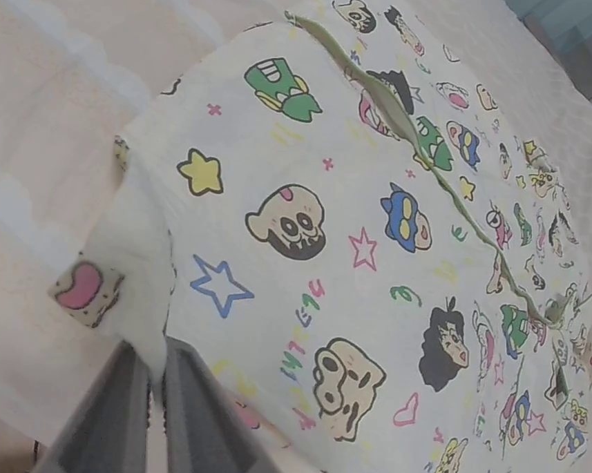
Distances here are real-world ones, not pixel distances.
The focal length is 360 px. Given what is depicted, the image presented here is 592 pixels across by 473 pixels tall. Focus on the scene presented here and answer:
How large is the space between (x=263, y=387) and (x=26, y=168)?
129 millimetres

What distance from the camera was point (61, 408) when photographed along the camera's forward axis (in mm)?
120

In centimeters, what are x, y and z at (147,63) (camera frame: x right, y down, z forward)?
(-6.9, -8.5, 15.1)

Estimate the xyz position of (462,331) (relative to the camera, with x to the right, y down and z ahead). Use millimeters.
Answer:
(115, 66, 252)

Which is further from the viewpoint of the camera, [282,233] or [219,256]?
[282,233]

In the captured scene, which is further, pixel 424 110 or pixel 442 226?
pixel 424 110

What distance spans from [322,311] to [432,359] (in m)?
0.086

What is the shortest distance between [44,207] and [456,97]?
405 millimetres

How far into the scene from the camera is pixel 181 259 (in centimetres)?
13.6

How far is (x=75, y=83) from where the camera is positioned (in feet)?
0.408

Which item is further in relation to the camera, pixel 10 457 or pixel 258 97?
pixel 10 457

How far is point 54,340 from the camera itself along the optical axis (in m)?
0.112

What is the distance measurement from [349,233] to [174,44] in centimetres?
14.0

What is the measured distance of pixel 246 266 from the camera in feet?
0.519

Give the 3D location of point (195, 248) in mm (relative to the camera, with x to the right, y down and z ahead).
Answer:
(-40, 6, 143)

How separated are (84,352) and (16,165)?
0.077 metres

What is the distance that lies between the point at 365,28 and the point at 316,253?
0.206 m

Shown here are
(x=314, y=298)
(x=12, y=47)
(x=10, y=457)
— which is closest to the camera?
(x=12, y=47)

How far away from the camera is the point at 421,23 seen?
37.4 centimetres

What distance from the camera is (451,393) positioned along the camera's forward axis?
227 millimetres

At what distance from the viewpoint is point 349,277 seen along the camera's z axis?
20.2cm

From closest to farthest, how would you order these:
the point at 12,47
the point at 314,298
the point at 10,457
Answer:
the point at 12,47, the point at 314,298, the point at 10,457

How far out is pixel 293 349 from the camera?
0.541 ft
